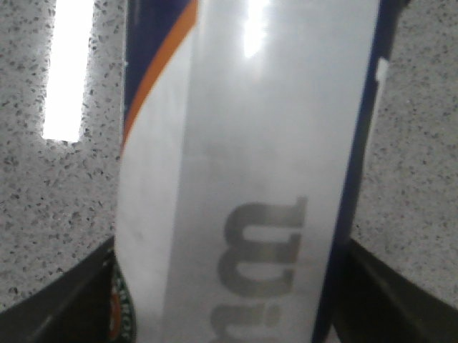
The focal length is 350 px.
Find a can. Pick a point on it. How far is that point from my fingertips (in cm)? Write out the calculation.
Where the fingertips would meet: at (235, 259), depth: about 11.7 cm
Can: at (250, 98), depth: about 7.2 cm
Ahead = object depth - fingertip depth = 7.2 - 11.7 = -4.5 cm
Right of the fingertips: about 0.2 cm
Down from the fingertips: about -4.5 cm
Straight-line distance = sqrt(ahead^2 + right^2 + down^2) = sqrt((-4.5)^2 + 0.2^2 + (-4.5)^2) = 6.4 cm
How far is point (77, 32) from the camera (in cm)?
16.3
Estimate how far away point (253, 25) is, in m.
0.07
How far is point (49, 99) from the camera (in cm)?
16.4
